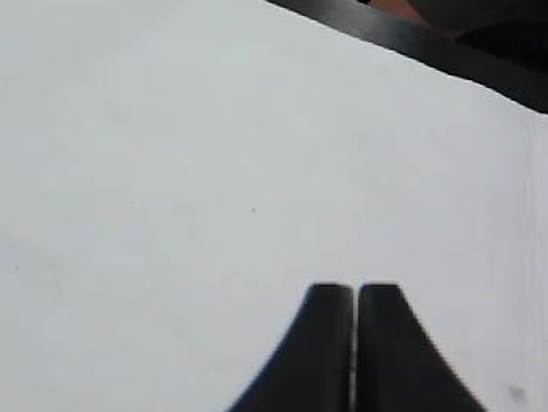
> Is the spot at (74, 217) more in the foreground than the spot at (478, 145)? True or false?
true
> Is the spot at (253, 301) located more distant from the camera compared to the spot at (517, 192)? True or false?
false
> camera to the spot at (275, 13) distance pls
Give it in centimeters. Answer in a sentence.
In camera coordinates, the spot at (275, 13) has a depth of 48.1 cm.
